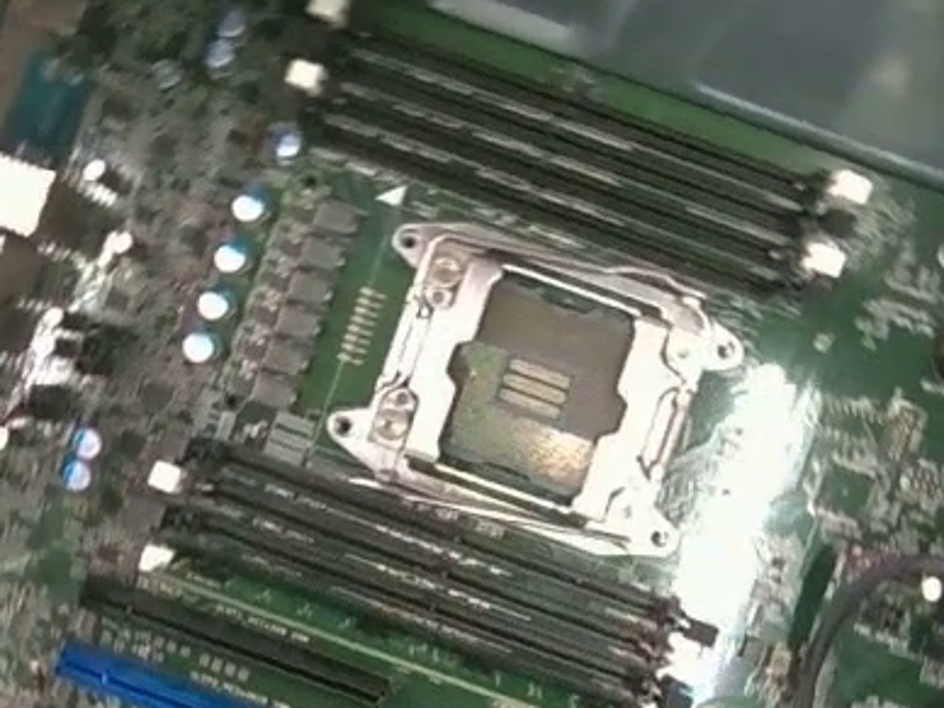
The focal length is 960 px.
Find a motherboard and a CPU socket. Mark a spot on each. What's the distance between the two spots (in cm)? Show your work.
Motherboard: pixel (475, 378), depth ≈ 26.9 cm
CPU socket: pixel (541, 373), depth ≈ 27.0 cm
Gap in the image plane ≈ 1.9 cm
Depth gap = 27.0 - 26.9 = 0.1 cm
Distance = √(gap in the image plane² + depth gap²) = √(1.9² + 0.1²) = 1.9 cm
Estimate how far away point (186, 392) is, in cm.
27.4
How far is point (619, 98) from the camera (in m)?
0.273
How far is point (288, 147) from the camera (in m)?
0.264
